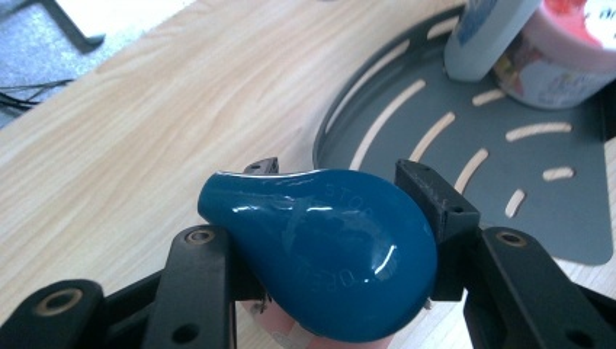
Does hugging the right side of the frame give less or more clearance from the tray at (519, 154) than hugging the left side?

less

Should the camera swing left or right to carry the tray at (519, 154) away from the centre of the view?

left

